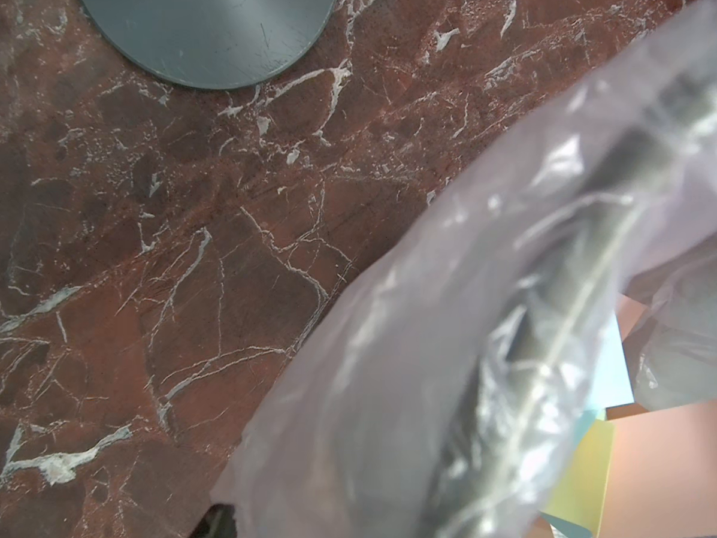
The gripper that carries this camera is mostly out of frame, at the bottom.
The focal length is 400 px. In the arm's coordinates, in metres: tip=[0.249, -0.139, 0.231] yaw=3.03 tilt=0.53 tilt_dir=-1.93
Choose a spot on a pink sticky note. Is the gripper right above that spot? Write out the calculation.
Pink sticky note: at (686, 489)
Spot straight below the gripper: (284, 372)
Gap right in the image ≈ 0.182 m
Gap up in the image ≈ -0.034 m
Image right, in the arm's axes = (cos(yaw), sin(yaw)) = (cos(3.03), sin(3.03)) = (-0.994, 0.111)
Image up, in the arm's axes = (-sin(yaw), cos(yaw)) = (-0.111, -0.994)
Move = gap right · image right + gap up · image up = 0.182 · (-0.994, 0.111) + (-0.034) · (-0.111, -0.994) = (-0.177, 0.054) m
Target = tip + move = (0.249, -0.139) + (-0.177, 0.054) = (0.072, -0.085) m
Length of the move = √((-0.177)² + 0.054²) = 0.185 m
Lined up (within 0.02 m)? 0.185 ≥ 0.02, so no
